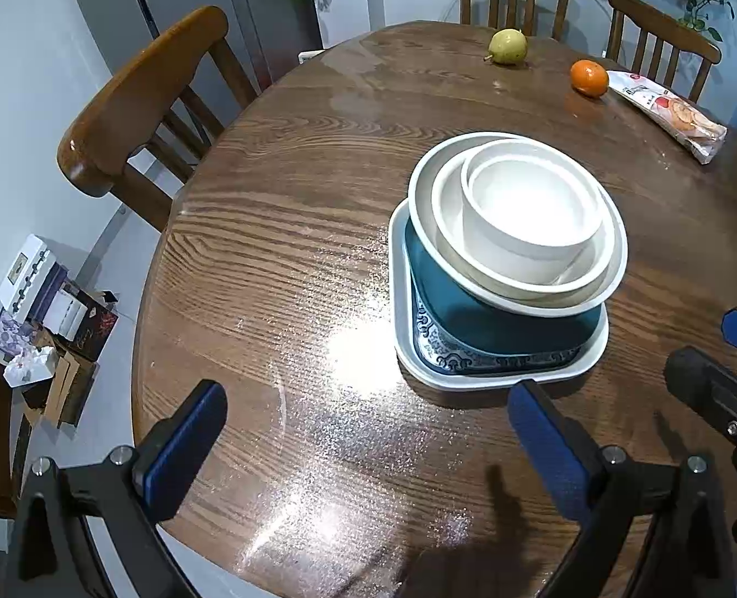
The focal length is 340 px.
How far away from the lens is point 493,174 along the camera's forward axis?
0.583 feet

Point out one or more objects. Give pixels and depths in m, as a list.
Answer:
- nested bowls [530, 218]: 0.172 m
- white square plate [403, 344]: 0.193 m

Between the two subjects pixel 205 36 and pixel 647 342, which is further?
pixel 205 36

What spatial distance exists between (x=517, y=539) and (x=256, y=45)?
129.7 centimetres

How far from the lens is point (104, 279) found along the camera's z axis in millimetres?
1226

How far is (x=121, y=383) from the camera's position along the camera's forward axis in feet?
3.285

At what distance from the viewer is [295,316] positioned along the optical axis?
23.3 centimetres

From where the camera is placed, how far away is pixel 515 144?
17.4cm

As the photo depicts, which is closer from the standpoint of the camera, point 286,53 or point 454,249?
point 454,249

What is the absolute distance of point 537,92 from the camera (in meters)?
0.340

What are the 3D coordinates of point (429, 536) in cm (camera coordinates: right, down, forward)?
(3.5, 14.0, 16.1)

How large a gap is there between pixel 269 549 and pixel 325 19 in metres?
1.540

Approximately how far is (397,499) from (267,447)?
8.6cm

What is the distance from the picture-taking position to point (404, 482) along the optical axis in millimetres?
177

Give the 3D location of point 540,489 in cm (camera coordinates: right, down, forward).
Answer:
(10.4, 11.8, 16.4)

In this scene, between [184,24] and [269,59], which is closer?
[184,24]

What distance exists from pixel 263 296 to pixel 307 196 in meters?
0.099

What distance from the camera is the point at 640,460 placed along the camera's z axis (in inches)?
6.19
